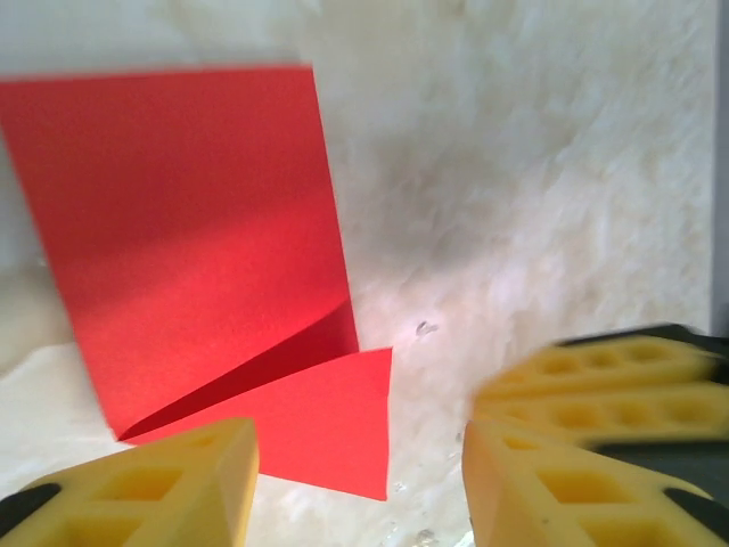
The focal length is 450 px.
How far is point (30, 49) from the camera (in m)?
0.115
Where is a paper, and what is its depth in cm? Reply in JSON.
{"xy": [194, 217], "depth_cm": 14.6}
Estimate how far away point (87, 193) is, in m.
0.127
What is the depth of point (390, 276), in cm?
20.1
